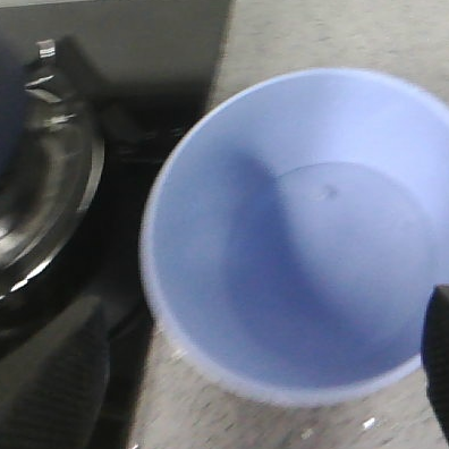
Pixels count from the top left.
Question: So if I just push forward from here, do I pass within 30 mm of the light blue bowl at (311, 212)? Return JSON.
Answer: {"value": false}

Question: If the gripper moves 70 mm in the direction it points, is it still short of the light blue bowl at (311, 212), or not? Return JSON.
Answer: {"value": true}

